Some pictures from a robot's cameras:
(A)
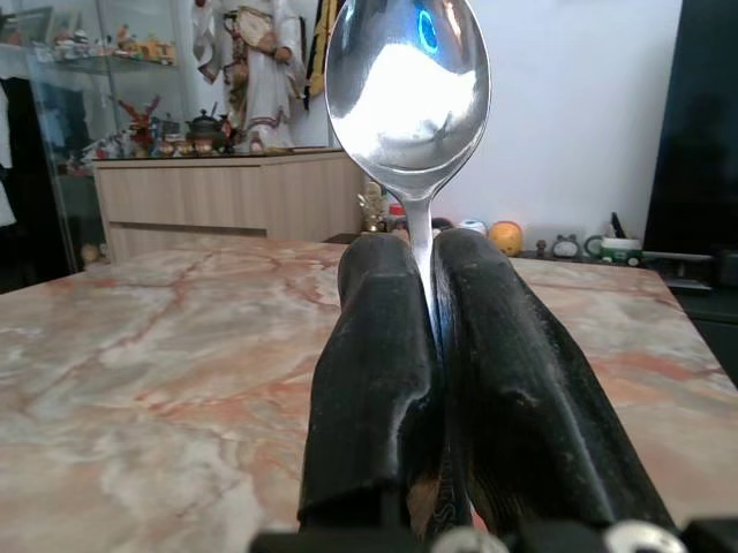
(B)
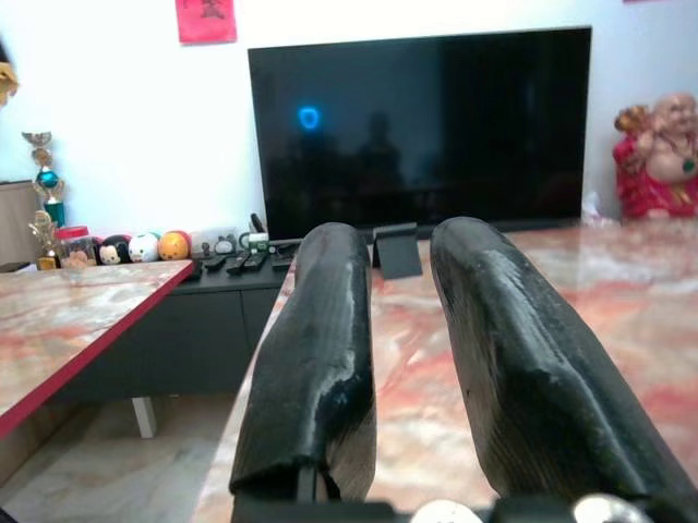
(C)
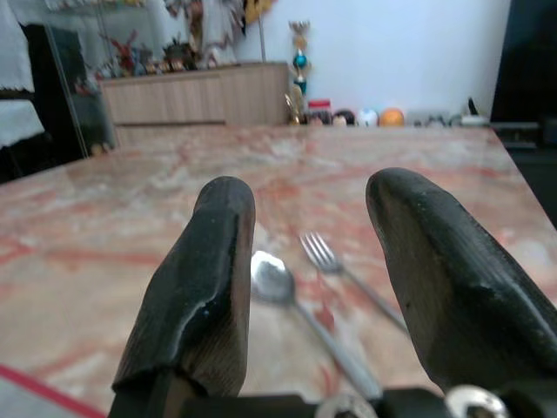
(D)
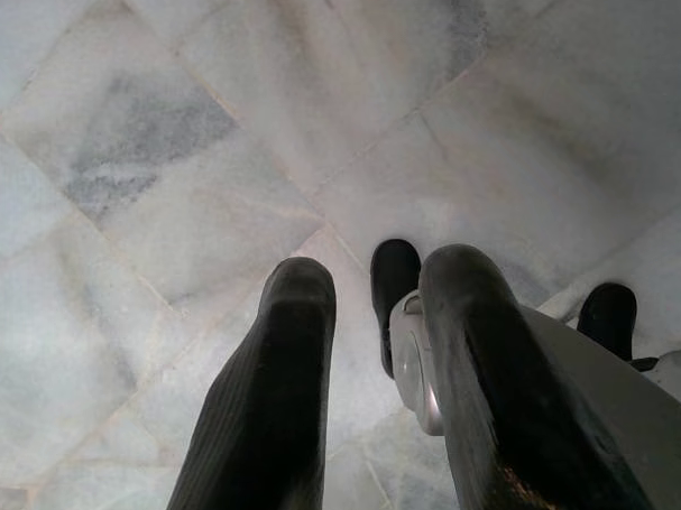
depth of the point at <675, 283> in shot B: 567 millimetres
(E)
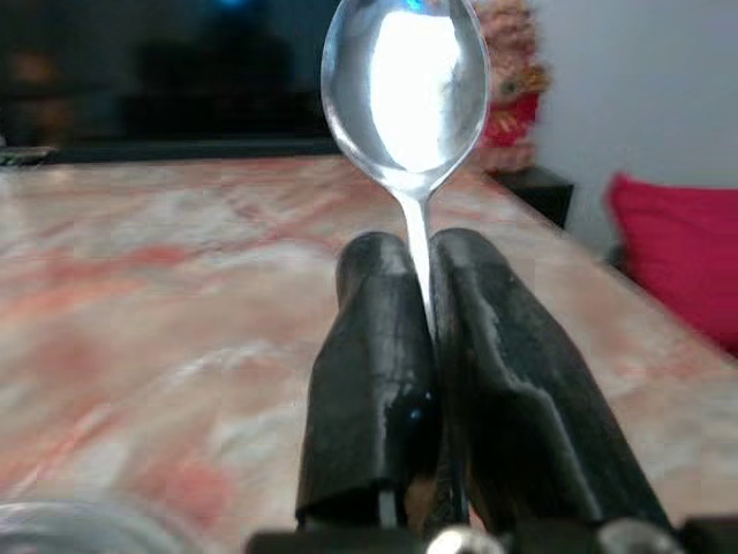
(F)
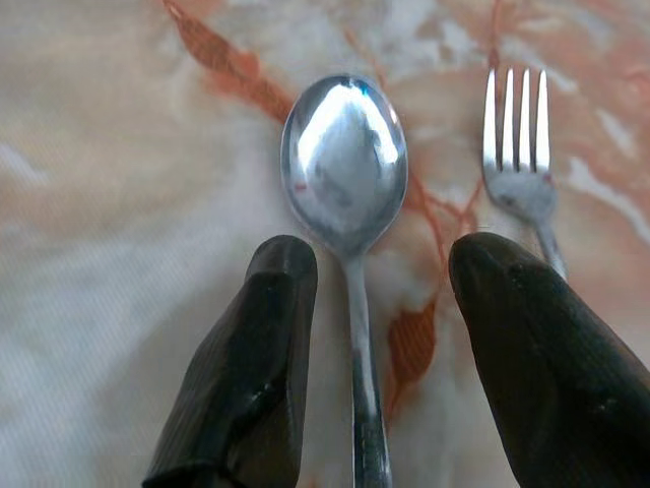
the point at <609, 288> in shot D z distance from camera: 624 millimetres
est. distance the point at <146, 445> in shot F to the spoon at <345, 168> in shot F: 89 millimetres
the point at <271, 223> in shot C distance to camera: 422 millimetres
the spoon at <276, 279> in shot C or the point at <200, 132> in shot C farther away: the point at <200, 132> in shot C
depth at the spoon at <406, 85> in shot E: 112 millimetres
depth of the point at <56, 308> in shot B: 684 millimetres
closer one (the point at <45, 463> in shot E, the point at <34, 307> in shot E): the point at <45, 463> in shot E
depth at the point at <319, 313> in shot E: 395 millimetres
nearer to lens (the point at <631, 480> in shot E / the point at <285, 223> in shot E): the point at <631, 480> in shot E
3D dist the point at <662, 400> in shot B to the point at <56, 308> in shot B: 786 millimetres
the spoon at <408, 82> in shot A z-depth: 107 millimetres
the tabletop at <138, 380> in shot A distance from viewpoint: 417 millimetres
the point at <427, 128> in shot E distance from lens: 111 millimetres
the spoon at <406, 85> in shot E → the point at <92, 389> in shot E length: 298 millimetres
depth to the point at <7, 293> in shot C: 330 millimetres
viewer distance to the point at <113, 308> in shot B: 669 millimetres
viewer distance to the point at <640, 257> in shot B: 687 millimetres
